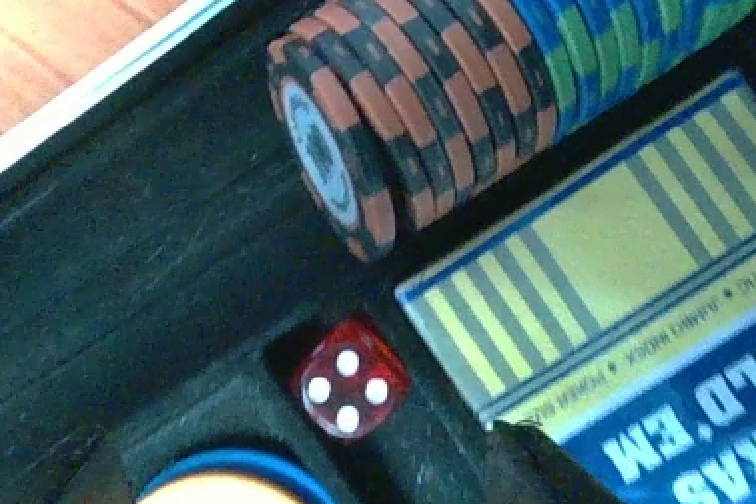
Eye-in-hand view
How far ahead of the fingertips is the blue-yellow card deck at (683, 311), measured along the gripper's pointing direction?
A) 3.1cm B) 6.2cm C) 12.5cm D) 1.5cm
A
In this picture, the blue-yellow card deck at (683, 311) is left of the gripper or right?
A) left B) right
B
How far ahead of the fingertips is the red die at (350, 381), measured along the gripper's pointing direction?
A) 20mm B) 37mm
B
